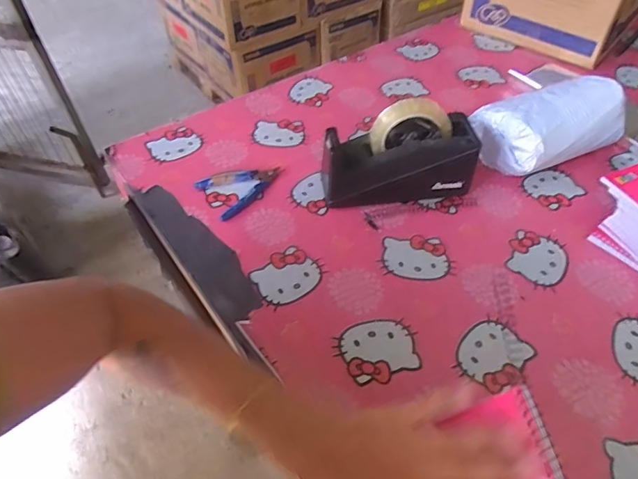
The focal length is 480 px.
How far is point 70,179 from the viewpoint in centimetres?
204.6

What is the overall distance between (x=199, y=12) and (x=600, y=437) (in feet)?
6.885

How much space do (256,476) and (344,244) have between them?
916mm

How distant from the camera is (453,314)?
54.3 cm

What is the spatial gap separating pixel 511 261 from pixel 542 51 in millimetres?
548

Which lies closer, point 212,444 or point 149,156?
point 149,156

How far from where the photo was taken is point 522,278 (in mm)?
577

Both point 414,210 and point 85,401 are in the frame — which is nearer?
point 414,210

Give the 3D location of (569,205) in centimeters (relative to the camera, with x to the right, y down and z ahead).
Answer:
(35.5, -4.9, 66.2)

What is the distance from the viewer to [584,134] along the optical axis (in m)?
0.644

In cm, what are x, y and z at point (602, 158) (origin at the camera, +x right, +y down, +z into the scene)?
(44.0, -12.6, 72.3)

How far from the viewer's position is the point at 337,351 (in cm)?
51.4

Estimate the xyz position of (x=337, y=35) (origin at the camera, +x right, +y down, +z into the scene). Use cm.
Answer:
(9.0, -96.1, 224.7)

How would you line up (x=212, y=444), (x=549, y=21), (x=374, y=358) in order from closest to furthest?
1. (x=374, y=358)
2. (x=549, y=21)
3. (x=212, y=444)

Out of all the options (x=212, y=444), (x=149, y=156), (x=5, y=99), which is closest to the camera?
(x=149, y=156)

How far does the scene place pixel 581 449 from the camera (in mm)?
440

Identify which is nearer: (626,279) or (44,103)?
(626,279)

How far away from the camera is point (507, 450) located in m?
0.306

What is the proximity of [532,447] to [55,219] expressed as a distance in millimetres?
2024

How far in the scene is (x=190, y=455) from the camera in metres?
1.328

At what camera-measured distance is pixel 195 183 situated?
2.252 ft

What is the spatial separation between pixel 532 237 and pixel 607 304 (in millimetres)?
122

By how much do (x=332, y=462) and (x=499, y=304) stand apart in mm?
291
